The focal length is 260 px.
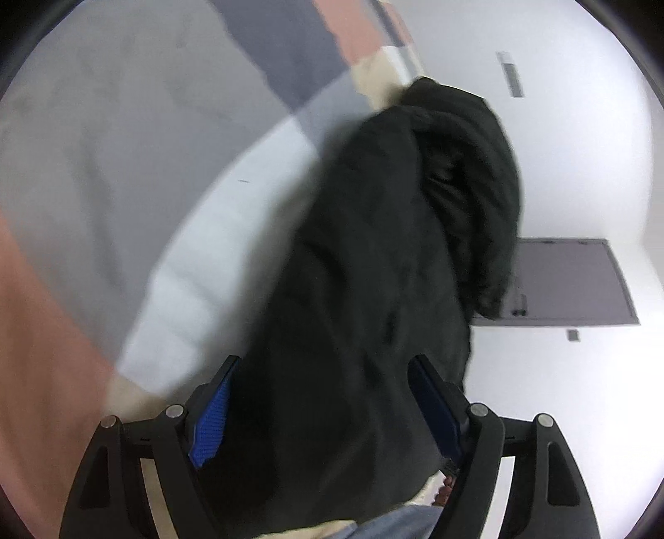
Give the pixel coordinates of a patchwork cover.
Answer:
[125,145]

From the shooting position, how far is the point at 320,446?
9.0 centimetres

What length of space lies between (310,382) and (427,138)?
269mm

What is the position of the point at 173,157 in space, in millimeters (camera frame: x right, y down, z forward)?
(-76, -65, 95)

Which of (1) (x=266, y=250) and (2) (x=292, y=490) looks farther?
(1) (x=266, y=250)

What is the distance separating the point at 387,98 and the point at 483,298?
37.7cm

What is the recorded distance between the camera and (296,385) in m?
0.098

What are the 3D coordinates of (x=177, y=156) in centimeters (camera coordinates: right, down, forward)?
(-7.5, -6.6, 9.7)

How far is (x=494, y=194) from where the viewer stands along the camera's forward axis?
248 mm

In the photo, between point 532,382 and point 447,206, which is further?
point 532,382

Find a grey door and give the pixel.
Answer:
(573, 286)

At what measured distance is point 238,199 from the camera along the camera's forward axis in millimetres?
128

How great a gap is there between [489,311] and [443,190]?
28.5 centimetres

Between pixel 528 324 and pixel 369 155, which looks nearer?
pixel 369 155

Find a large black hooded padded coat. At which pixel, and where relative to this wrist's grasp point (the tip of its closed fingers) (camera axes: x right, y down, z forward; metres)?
[374,270], offset (0.024, -0.045, 0.003)

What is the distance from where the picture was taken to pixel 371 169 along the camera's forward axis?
0.138m

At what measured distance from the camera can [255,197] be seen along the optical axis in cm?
13.6

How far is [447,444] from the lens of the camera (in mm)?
67

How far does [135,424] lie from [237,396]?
0.164 feet

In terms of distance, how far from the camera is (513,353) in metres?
1.267
